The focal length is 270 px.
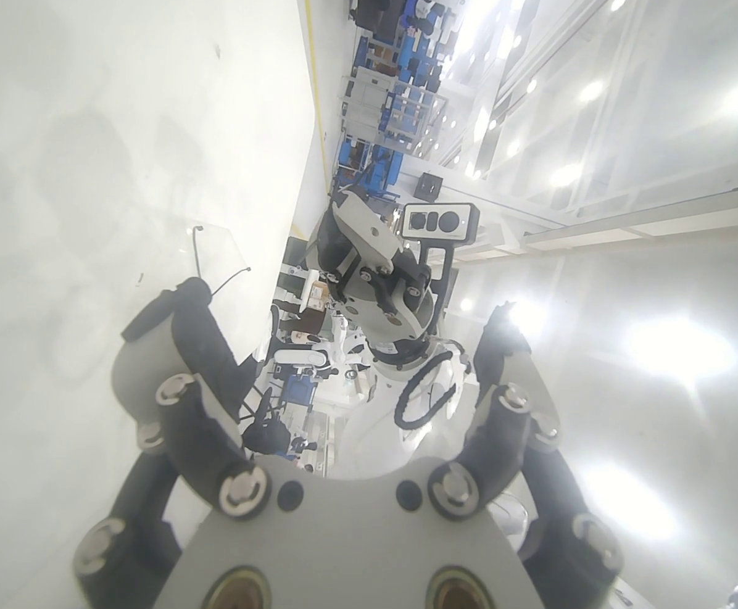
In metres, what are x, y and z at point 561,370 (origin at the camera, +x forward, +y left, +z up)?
(4.436, -2.962, -1.017)

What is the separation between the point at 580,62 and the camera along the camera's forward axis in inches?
177.39

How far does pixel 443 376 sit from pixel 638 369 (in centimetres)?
494.8

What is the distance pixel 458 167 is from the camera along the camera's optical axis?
5.742 metres

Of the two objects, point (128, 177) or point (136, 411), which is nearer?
point (136, 411)

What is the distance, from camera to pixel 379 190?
5559 millimetres

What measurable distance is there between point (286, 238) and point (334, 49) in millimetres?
3768

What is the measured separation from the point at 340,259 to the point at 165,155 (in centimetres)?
16.7

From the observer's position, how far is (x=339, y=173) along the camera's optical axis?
5.413 metres

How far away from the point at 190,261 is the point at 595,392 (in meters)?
5.193

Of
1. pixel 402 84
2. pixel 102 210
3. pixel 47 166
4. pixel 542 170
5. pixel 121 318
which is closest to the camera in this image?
pixel 47 166

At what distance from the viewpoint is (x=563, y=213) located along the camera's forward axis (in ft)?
15.640

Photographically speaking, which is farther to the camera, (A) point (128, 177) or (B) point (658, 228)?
(B) point (658, 228)

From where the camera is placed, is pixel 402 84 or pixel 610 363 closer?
pixel 610 363

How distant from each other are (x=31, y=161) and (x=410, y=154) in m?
5.886

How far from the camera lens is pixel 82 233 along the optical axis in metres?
0.156

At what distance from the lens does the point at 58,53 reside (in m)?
0.120

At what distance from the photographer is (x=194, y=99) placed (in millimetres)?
222

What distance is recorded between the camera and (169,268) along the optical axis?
0.820 ft

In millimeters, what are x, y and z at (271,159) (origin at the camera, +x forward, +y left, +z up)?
(439, 160, 237)

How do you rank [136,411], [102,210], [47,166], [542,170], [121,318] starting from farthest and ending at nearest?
1. [542,170]
2. [121,318]
3. [102,210]
4. [47,166]
5. [136,411]

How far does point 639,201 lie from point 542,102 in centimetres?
254.9

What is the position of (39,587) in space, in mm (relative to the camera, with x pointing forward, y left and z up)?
(192, 239, -204)
